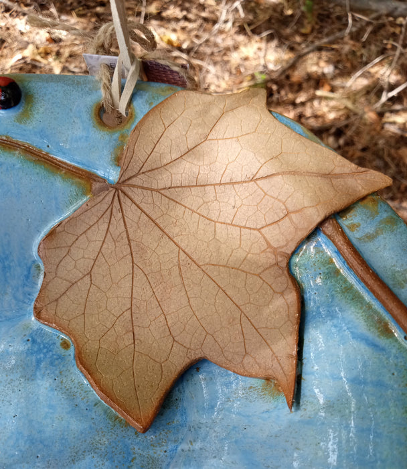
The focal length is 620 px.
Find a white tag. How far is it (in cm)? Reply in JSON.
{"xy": [99, 60], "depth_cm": 23.7}
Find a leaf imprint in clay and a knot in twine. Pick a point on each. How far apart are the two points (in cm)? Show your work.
Leaf imprint in clay: at (192, 250), depth ≈ 21.7 cm
Knot in twine: at (124, 56), depth ≈ 22.9 cm
Gap in the image plane ≈ 7.5 cm
Depth gap = 22.9 − 21.7 = 1.2 cm
Total distance = √(gap in the image plane² + depth gap²) = √(7.5² + 1.2²) = 7.6 cm
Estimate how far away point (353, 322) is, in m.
0.22
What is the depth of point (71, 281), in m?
0.22
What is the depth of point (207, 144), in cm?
22.0
